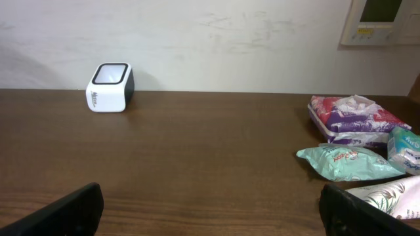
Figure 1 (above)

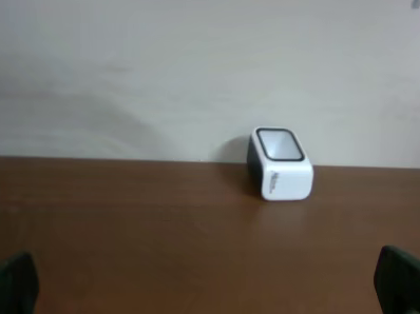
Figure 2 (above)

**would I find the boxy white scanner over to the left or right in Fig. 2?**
right

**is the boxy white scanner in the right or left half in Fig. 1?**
left

